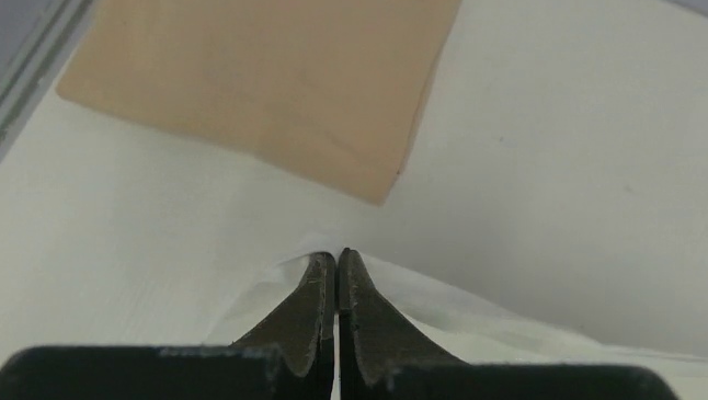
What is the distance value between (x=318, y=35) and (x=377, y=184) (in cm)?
12.5

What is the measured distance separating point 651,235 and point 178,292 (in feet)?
1.153

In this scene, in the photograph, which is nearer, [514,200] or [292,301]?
[292,301]

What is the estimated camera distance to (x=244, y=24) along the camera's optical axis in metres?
0.358

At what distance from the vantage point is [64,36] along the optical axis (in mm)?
380

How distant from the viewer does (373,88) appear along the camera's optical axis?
35.2 centimetres

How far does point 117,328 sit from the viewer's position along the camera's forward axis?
324 millimetres

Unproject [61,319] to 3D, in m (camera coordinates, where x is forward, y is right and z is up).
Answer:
(0.323, -0.205, -0.084)

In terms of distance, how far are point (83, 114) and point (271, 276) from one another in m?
0.193

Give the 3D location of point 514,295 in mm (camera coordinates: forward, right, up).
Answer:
(342, 115, -69)

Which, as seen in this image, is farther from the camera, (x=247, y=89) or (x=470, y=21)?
(x=470, y=21)

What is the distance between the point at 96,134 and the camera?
1.164ft

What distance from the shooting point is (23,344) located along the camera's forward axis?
0.318 m

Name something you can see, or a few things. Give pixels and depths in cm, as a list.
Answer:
- folded tan t-shirt (274, 47): 35.3 cm

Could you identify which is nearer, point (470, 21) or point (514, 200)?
point (514, 200)

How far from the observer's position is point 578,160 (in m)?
0.369

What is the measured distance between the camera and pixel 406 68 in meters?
0.361

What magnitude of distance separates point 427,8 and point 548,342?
0.874 ft
